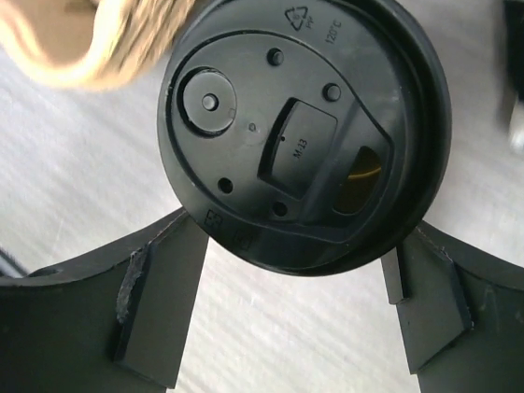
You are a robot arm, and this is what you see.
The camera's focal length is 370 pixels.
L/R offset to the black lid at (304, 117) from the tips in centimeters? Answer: Right 0.4 cm.
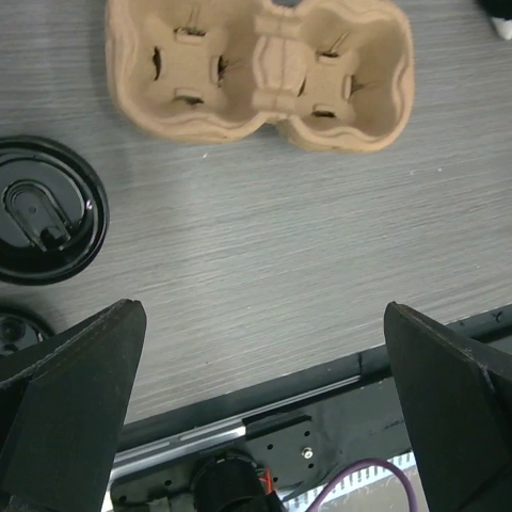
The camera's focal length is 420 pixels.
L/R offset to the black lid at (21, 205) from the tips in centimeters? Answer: Left 14.9 cm.
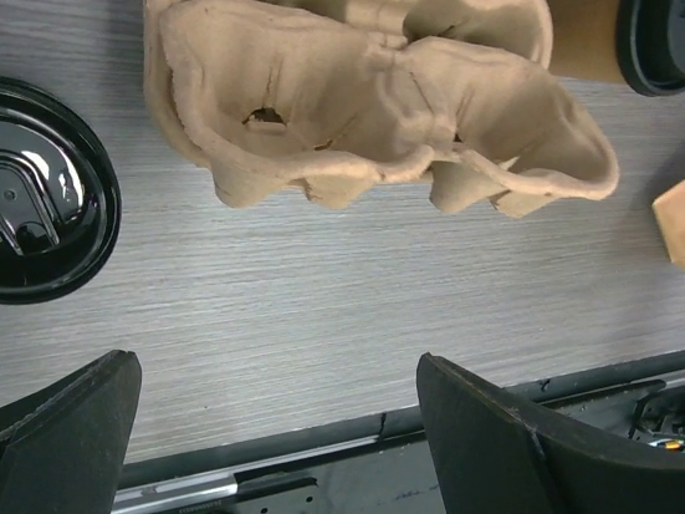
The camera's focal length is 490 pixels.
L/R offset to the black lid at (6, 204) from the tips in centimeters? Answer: Left 11.5 cm.
